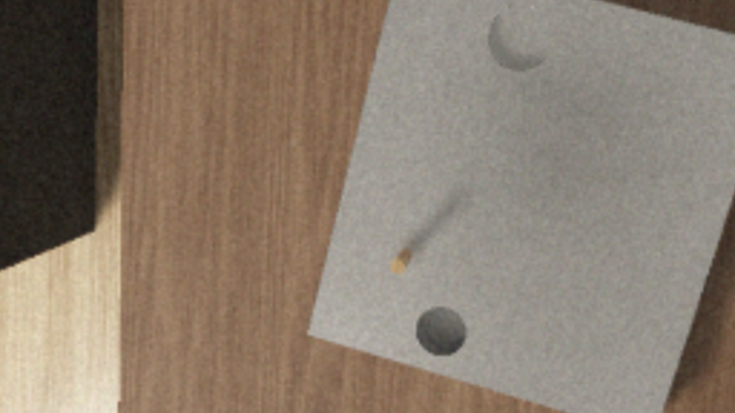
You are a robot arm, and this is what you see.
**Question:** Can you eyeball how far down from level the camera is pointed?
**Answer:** 75°

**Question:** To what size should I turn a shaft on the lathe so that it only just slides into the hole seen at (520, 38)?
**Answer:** 2.6 cm

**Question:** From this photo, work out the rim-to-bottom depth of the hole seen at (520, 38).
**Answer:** 0.4 cm

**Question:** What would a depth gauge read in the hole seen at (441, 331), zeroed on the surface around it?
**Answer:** 1.8 cm

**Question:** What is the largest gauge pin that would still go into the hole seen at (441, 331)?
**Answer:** 2.1 cm

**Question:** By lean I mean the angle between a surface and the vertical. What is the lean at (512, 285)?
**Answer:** 90°

